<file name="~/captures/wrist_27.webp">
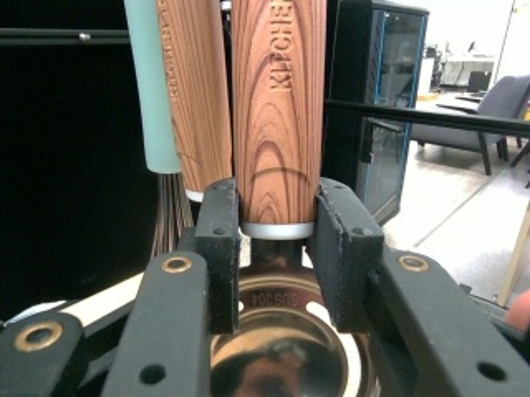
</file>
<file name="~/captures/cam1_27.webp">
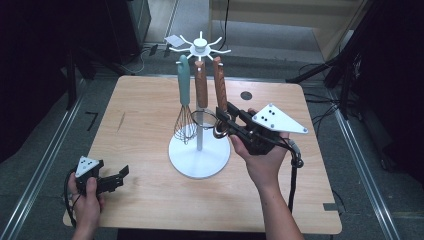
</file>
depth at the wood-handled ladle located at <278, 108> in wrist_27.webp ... 0.3 ft
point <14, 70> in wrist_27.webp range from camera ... 3.0 ft
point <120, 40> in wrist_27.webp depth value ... 3.4 ft
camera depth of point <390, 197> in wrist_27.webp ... 6.9 ft
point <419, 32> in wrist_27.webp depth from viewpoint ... 5.9 ft
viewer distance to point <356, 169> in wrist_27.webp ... 5.1 ft
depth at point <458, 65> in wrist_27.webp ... 15.4 ft
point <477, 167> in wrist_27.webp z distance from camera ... 10.3 ft
